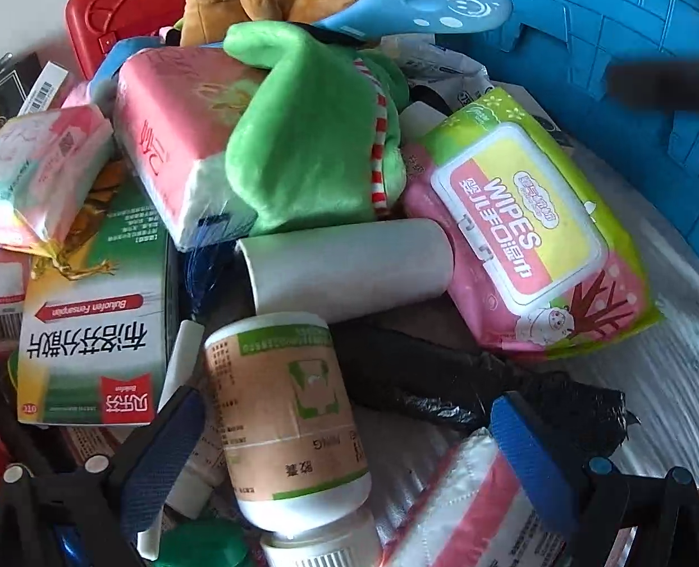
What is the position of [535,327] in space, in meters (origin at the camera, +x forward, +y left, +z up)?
(0.147, -0.089, -0.021)

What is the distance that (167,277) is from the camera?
0.426 ft

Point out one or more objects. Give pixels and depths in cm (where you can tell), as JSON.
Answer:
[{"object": "tissue pack", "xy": [447, 558]}, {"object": "pill bottle", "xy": [284, 406], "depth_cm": 10.1}]

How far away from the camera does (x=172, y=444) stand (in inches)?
3.20

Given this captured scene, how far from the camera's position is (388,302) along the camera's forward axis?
0.15 metres

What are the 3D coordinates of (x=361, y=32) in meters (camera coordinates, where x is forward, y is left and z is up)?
(0.154, -0.007, 0.139)

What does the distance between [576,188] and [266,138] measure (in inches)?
5.89

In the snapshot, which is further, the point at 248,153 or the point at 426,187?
the point at 426,187

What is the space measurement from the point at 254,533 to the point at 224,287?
0.10 metres

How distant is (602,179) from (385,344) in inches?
11.30

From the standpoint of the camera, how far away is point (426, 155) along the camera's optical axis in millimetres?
183

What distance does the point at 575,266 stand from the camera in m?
0.14

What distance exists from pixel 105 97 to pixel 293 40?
160 millimetres

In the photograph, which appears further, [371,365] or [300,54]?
[371,365]

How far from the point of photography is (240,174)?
0.10 metres

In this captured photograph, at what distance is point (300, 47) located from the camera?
0.09 m

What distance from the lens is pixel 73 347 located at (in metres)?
0.11

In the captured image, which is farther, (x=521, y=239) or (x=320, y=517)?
(x=521, y=239)
